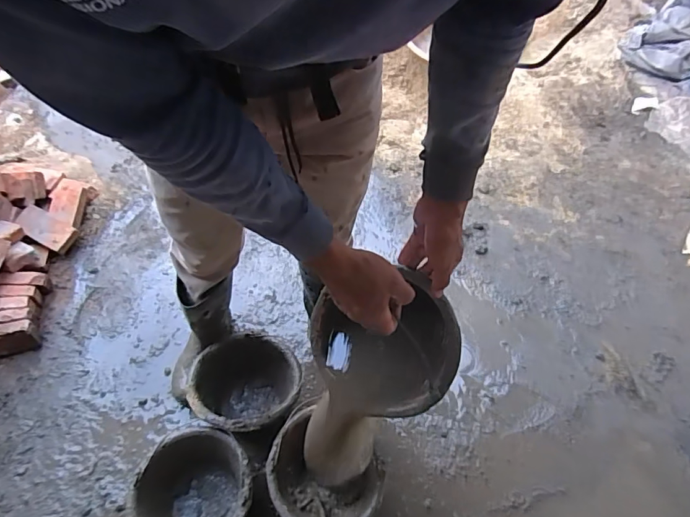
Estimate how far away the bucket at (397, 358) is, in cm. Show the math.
Edges: (394, 265), (394, 418)
Real span ~ 26.7 cm
Span in pixels = 418 - 265 = 153 px
Focal length ~ 460 px
Depth = focal length * real span / span in pixels = 460 * 26.7 / 153 = 80.3 cm
